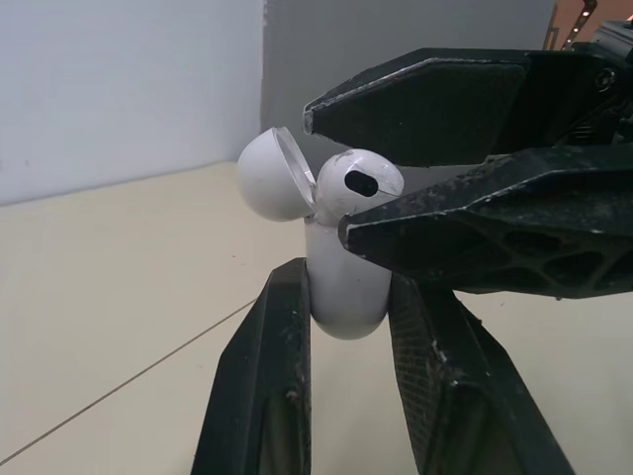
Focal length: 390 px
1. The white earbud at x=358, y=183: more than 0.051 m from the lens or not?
Yes
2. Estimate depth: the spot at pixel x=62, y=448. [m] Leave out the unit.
0.201
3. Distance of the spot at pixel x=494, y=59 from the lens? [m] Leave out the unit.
0.088
